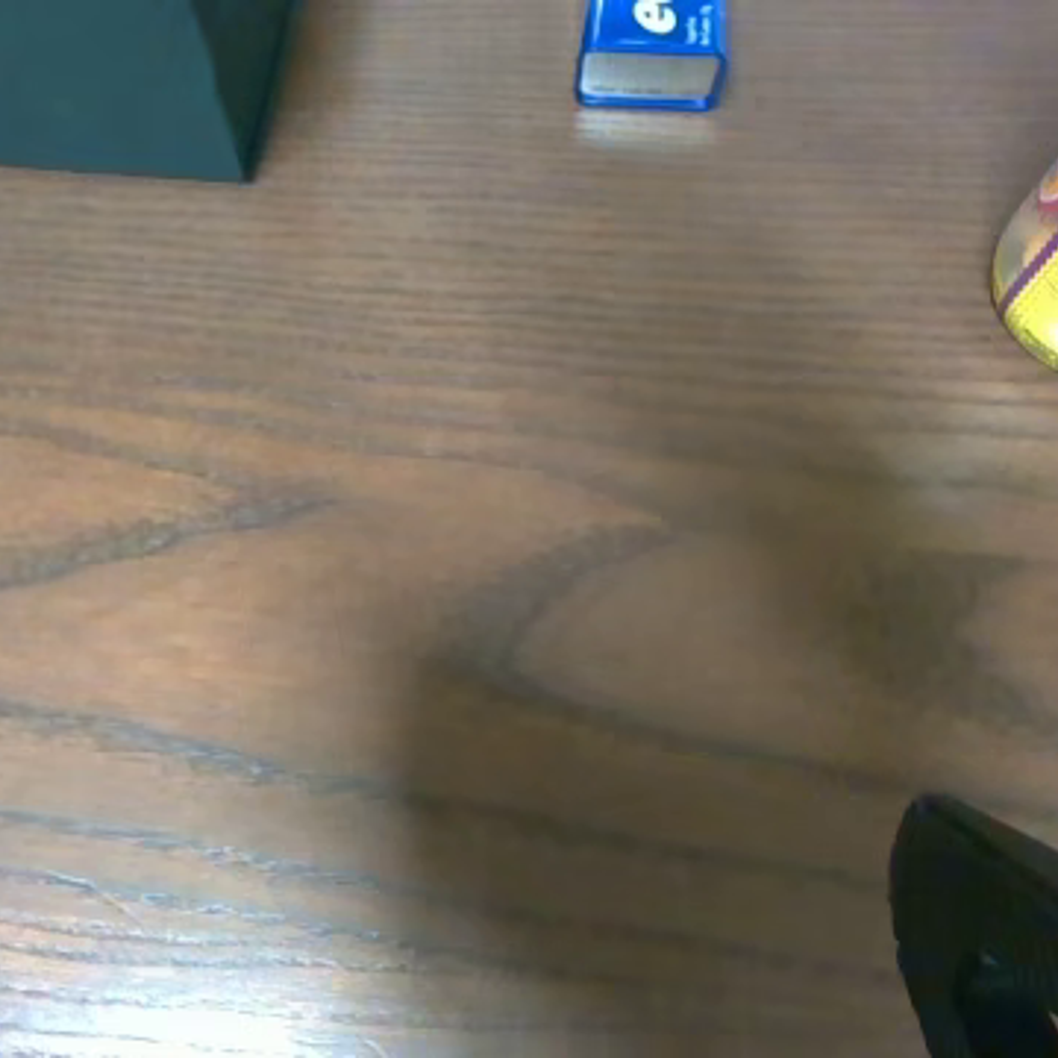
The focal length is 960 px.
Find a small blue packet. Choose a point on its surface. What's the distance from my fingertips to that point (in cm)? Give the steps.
Where the fingertips would meet: pixel (415, 875), depth ≈ 9.5 cm
Small blue packet: pixel (650, 63), depth ≈ 25.1 cm
Ahead = object depth - fingertip depth = 25.1 - 9.5 = 15.6 cm
Right of the fingertips ≈ 6.2 cm
Down from the fingertips ≈ -15.7 cm
Distance = √(ahead² + right² + down²) = √(15.6² + 6.2² + (-15.7)²) = 23.0 cm
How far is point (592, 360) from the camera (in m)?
0.24
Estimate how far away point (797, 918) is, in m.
0.19
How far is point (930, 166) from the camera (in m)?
0.26
